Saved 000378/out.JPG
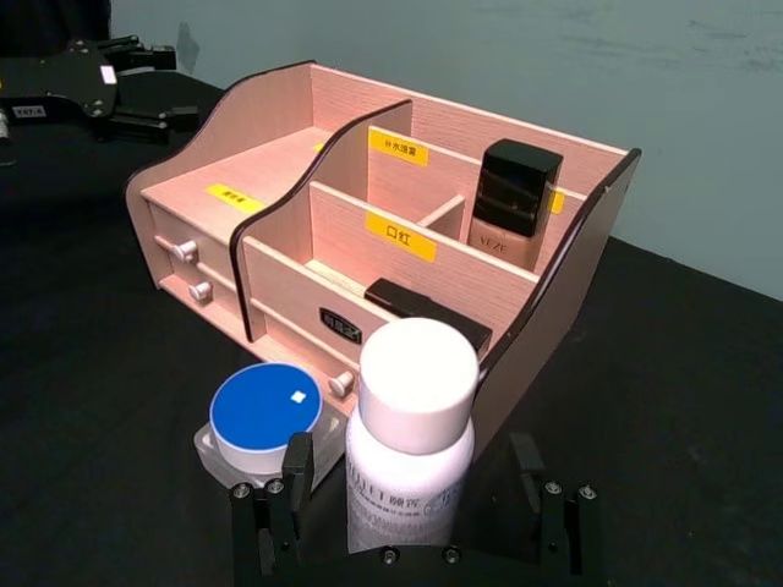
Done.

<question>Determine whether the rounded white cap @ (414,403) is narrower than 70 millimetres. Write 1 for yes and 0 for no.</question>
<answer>1</answer>
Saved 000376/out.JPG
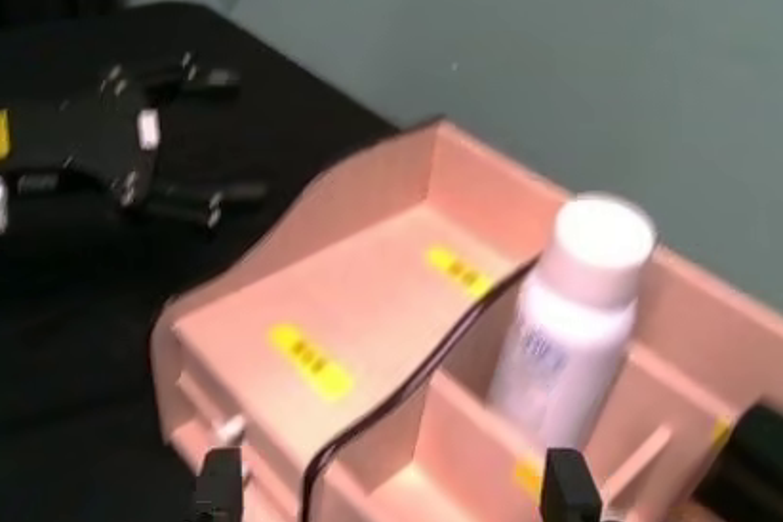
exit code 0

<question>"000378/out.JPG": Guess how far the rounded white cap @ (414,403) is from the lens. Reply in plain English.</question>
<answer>The rounded white cap @ (414,403) sits about 133 millimetres away.</answer>
